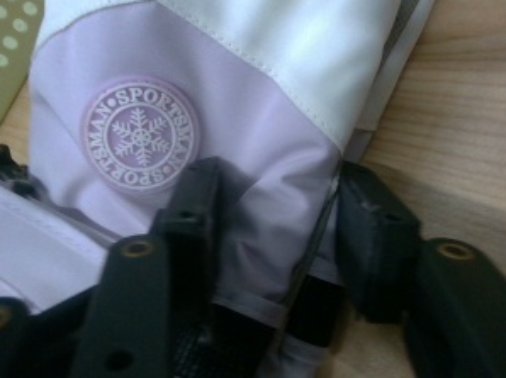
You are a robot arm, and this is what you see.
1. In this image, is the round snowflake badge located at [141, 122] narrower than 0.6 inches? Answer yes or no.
No
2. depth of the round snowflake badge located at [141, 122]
Around 9.4 centimetres
